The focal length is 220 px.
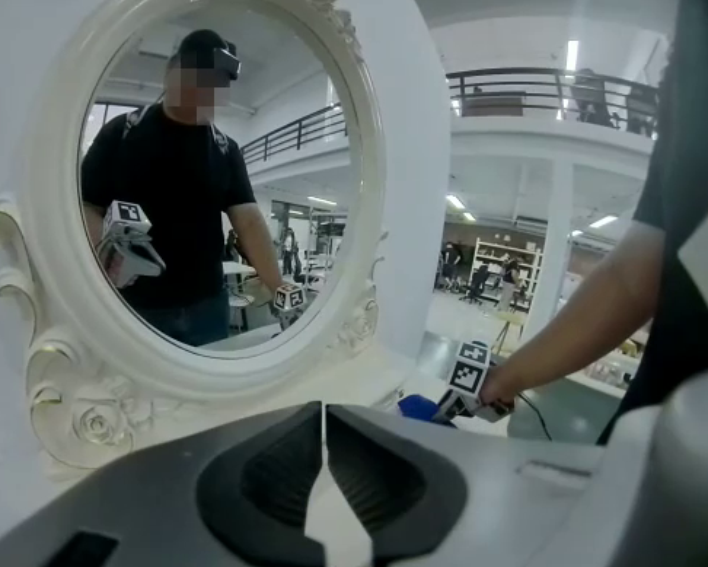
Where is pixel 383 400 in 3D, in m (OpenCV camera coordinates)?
(0.073, 0.262, 0.463)

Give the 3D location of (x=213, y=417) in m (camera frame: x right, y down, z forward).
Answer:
(-0.207, 0.204, 0.255)

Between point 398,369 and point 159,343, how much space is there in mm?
509

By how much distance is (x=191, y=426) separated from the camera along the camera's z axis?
0.225 meters

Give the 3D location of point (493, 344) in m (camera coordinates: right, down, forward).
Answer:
(2.006, 0.838, 2.897)

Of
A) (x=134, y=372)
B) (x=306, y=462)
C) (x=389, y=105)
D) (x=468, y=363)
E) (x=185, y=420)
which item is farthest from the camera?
(x=389, y=105)

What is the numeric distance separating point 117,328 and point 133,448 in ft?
0.570

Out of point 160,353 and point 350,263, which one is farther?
point 350,263

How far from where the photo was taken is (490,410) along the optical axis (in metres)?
0.381

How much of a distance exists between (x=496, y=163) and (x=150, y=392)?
3.885 meters

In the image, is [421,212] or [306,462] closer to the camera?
[306,462]

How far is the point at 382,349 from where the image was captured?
2.049 feet

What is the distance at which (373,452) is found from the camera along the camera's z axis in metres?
0.069

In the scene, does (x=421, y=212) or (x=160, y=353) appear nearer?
(x=160, y=353)

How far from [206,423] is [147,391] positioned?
0.114 metres

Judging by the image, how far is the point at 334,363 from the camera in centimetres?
48.7

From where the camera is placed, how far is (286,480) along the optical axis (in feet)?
0.217

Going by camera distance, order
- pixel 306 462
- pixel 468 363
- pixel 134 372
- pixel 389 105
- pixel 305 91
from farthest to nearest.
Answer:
pixel 305 91
pixel 389 105
pixel 468 363
pixel 134 372
pixel 306 462

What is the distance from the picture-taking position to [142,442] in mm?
160

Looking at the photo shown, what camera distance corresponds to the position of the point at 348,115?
40.0 centimetres

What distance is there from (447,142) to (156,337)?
4.359 feet

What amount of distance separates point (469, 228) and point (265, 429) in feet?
20.293

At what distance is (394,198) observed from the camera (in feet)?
1.812
